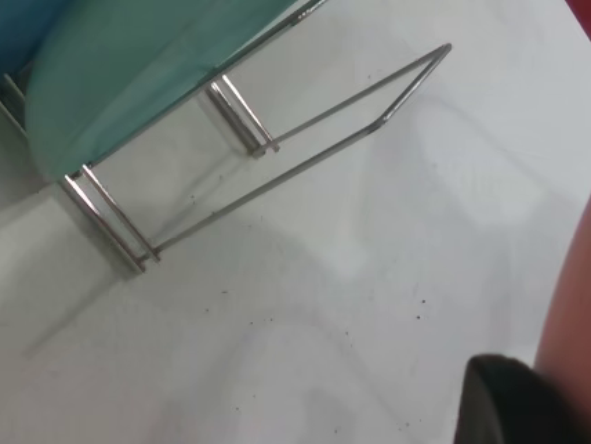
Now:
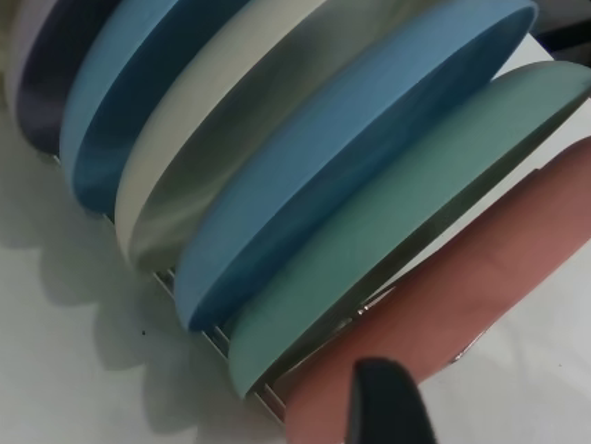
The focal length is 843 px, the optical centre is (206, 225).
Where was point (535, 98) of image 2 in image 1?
out of view
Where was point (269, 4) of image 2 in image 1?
out of view
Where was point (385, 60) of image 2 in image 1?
out of view
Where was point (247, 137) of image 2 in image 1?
out of view
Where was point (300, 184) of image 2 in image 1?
out of view
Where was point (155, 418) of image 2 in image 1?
out of view
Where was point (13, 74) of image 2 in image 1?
out of view
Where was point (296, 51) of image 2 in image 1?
out of view
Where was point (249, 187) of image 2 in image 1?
out of view
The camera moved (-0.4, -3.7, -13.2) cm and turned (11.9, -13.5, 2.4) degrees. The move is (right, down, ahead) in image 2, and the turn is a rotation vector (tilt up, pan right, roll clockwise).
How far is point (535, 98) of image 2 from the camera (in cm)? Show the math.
In image 1: out of view, so can't triangulate
Depth by eye ≈ 28.3 cm
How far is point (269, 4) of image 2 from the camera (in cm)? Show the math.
In image 1: out of view, so can't triangulate
Depth by eye ≈ 28.3 cm
